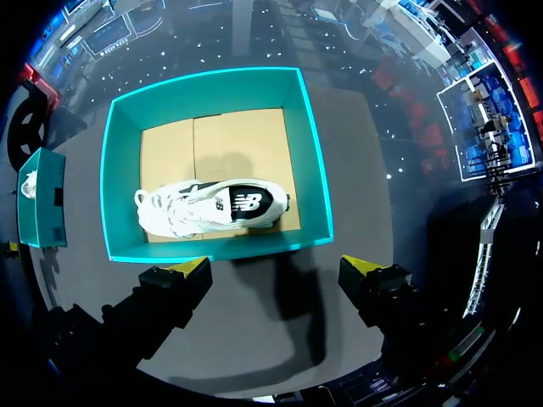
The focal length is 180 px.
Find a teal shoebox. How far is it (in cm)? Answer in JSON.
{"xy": [215, 92], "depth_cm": 29.4}
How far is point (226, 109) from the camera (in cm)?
36.0
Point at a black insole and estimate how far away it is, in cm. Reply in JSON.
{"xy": [249, 201], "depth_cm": 31.5}
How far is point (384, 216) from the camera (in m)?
0.431
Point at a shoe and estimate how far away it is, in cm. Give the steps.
Location: (187, 208)
Opposite edges: (209, 183), (216, 231)
Apparent size = √((216 - 209)² + (231 - 183)²) = 49 px
Real size ≈ 7.6 cm
Depth = focal length × real size / apparent size = 180 × 7.6 / 49 = 27.9 cm
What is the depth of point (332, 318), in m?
0.379
